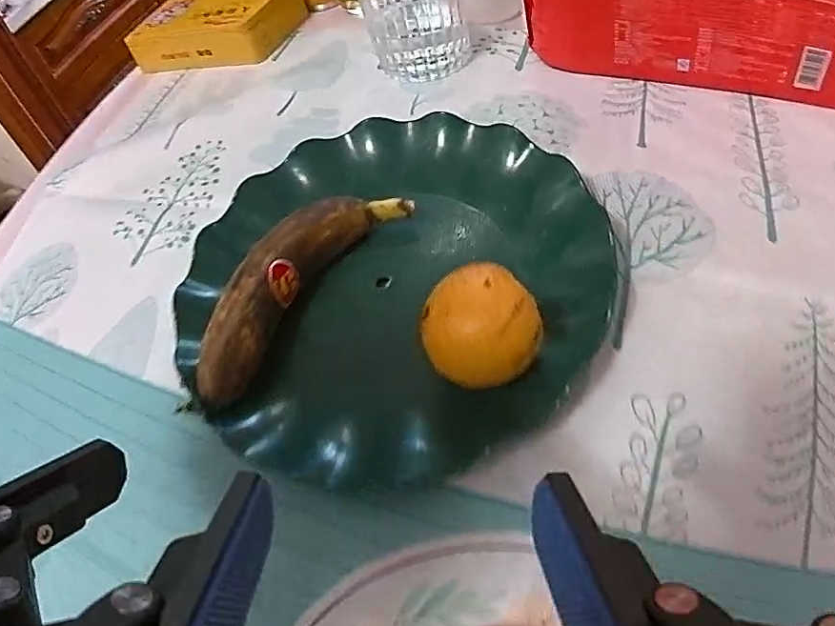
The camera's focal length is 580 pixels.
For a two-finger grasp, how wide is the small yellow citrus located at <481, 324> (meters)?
0.052 m.
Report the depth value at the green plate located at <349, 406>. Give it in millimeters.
285 mm.
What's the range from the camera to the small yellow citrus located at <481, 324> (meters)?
0.243 m.
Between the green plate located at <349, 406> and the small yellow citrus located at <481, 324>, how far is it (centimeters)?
8.3 cm.
